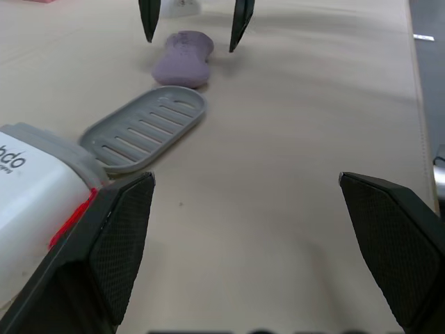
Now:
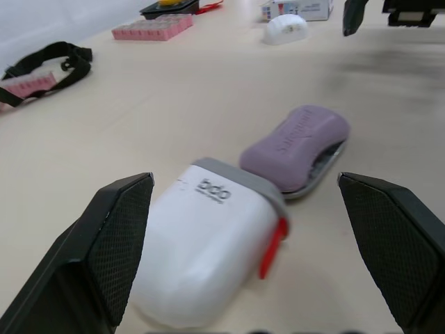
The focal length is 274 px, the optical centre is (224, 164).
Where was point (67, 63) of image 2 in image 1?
out of view
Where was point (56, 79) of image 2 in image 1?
out of view
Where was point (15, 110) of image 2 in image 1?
out of view
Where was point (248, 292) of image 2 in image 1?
hidden
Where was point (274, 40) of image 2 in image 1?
[165, 12]
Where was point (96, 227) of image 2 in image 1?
on the gripper
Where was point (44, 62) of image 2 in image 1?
out of view
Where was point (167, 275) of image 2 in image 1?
out of view
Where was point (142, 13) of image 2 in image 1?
out of view
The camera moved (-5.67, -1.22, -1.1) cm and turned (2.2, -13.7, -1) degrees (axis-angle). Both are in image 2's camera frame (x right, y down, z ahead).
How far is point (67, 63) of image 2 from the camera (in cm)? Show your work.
Match in image 1: out of view, so can't triangulate
Estimated depth ≈ 48.5 cm
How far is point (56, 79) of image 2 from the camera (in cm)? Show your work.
Match in image 1: out of view, so can't triangulate
Estimated depth ≈ 45.0 cm
